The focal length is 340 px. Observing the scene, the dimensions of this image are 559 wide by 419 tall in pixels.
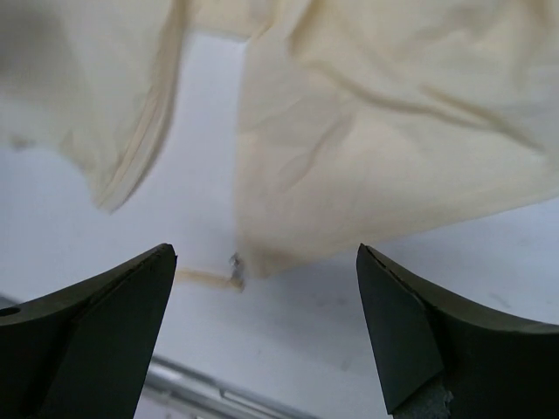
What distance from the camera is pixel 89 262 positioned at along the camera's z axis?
292mm

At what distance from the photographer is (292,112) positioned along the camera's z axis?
22.4cm

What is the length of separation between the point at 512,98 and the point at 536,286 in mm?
120

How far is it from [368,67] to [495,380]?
0.185 m

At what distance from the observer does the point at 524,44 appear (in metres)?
0.170

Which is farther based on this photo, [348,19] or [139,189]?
[139,189]

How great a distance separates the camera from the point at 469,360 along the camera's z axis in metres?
0.063

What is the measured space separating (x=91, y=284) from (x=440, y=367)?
9.2 centimetres

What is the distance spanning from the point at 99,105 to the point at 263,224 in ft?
0.497

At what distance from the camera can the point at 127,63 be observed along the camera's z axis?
21.9 cm

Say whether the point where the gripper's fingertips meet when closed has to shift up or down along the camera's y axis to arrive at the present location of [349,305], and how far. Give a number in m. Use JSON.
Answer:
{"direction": "down", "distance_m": 0.049}

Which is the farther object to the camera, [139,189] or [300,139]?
[139,189]

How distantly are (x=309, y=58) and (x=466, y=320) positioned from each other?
0.187 m

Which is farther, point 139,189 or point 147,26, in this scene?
point 139,189

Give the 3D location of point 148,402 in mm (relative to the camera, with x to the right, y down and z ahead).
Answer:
(-120, 171, 307)

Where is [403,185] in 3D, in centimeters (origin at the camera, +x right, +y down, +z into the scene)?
(7.8, -1.9, 21.7)

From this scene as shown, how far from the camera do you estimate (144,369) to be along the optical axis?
0.382 feet

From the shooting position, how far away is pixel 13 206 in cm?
29.7

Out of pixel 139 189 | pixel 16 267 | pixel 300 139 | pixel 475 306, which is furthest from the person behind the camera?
pixel 16 267

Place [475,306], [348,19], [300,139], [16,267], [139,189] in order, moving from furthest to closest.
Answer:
[16,267], [139,189], [300,139], [348,19], [475,306]

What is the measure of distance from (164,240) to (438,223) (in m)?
0.200

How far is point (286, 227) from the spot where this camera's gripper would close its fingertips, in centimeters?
9.4

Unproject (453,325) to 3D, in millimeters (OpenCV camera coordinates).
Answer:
(36, 23, 69)

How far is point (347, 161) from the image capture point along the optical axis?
0.728ft

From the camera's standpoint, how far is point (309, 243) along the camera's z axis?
9.51 inches

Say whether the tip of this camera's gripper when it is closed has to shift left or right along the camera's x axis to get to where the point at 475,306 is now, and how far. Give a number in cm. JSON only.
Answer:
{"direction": "right", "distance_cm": 5.4}

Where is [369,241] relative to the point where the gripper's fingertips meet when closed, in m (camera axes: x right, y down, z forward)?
(0.067, 0.001, 0.082)
